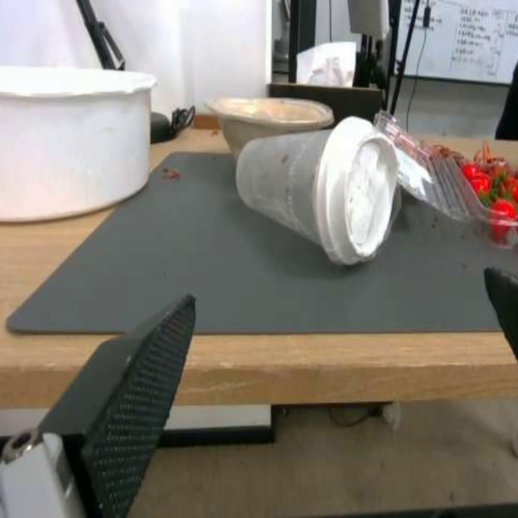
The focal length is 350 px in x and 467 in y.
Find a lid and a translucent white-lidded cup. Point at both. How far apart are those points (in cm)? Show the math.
Lid: pixel (5, 76), depth ≈ 42.6 cm
Translucent white-lidded cup: pixel (326, 184), depth ≈ 24.6 cm
Offset in the image plane ≈ 40.7 cm
Depth offset = 42.6 − 24.6 = 18.0 cm
Distance = √(offset in the image plane² + depth offset²) = √(40.7² + 18.0²) = 44.5 cm
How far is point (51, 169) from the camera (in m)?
0.33
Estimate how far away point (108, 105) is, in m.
0.34
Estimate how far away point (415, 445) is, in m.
1.16
